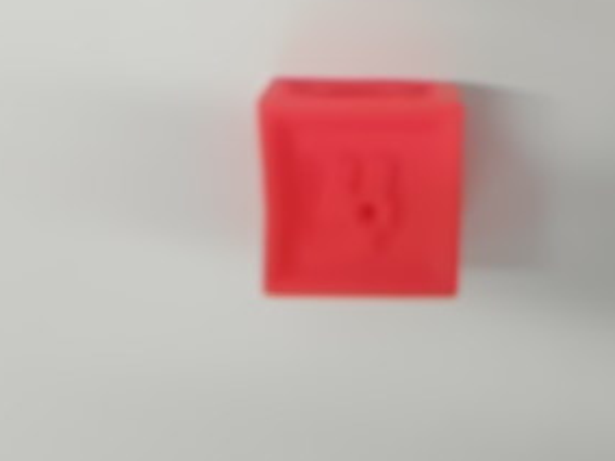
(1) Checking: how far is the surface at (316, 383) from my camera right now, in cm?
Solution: 36 cm
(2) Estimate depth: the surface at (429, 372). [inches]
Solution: 14 in
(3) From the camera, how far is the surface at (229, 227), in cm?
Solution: 35 cm
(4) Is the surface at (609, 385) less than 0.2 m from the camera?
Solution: no
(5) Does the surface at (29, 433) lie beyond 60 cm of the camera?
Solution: no
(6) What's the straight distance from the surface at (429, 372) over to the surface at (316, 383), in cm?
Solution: 4 cm
